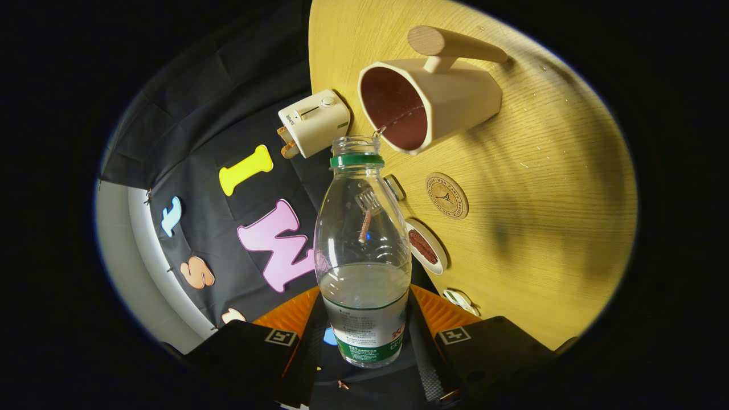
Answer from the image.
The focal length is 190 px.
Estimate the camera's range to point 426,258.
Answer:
46.8 centimeters.
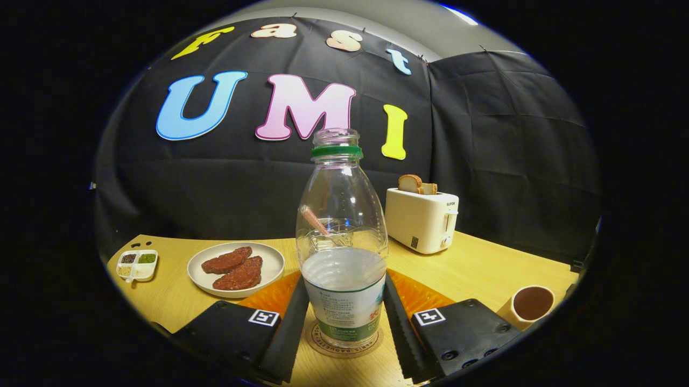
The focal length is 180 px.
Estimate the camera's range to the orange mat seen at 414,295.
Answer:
9.3 centimeters.
